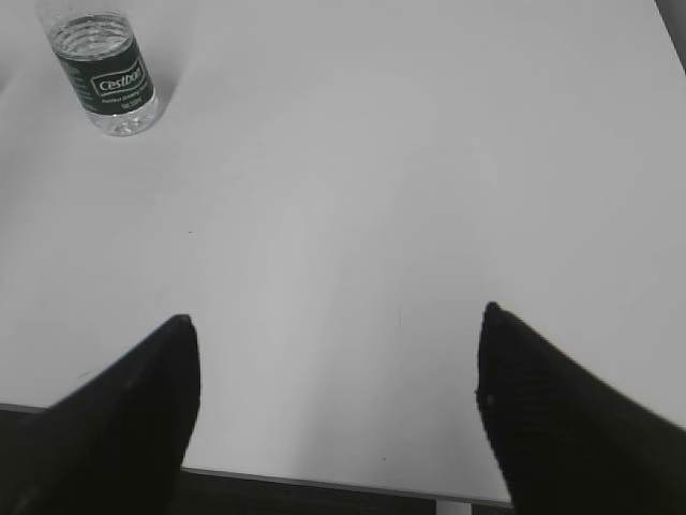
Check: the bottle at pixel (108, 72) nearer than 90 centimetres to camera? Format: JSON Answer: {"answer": true}
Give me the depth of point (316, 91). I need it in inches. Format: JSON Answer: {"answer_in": 19.7}
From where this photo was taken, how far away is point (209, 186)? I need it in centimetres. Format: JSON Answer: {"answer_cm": 43.4}
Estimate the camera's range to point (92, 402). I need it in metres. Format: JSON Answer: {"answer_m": 0.083}
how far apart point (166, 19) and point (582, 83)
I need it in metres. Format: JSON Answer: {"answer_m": 0.430}
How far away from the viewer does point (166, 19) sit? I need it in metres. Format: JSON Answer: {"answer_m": 0.567}
